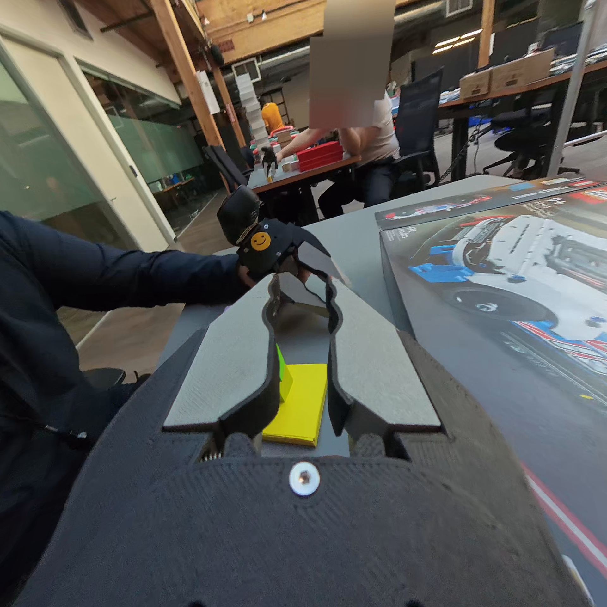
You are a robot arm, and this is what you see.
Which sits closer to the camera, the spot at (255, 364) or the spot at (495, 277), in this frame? The spot at (255, 364)
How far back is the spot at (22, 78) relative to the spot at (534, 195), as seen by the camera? 198.1 cm
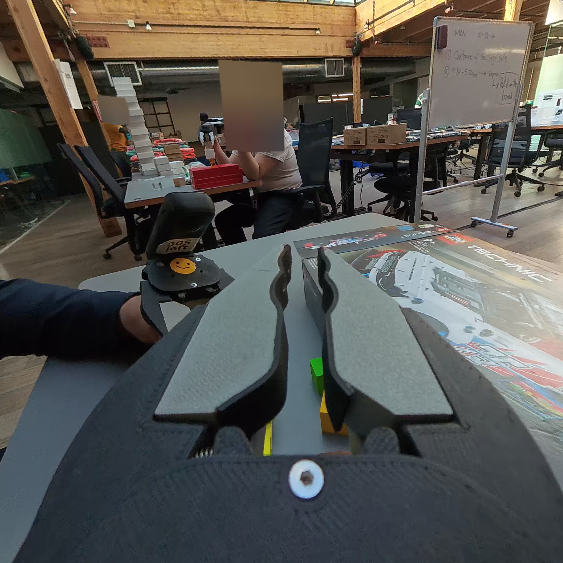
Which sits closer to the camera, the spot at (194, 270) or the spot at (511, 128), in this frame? The spot at (194, 270)
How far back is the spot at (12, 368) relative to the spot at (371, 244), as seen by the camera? 127.0 cm
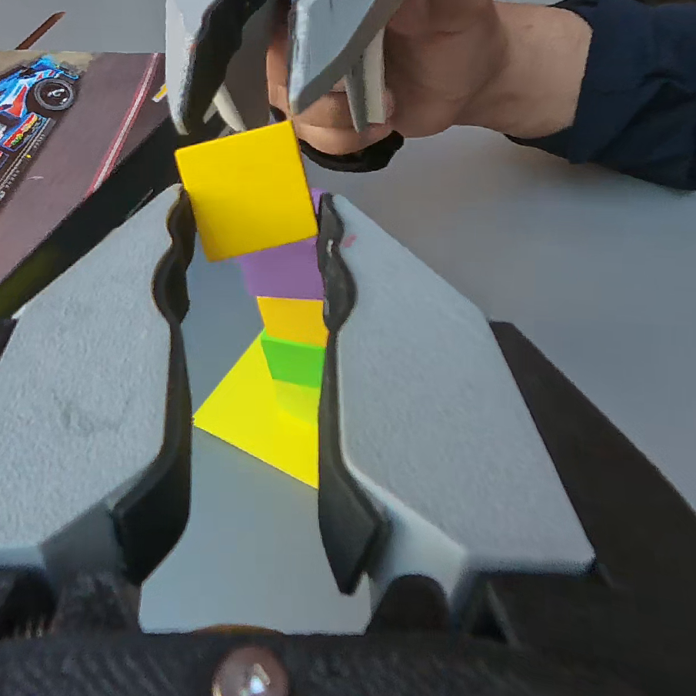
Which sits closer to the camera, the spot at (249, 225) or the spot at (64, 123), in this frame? The spot at (249, 225)
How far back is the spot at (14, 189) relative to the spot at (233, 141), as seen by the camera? 16.7 cm
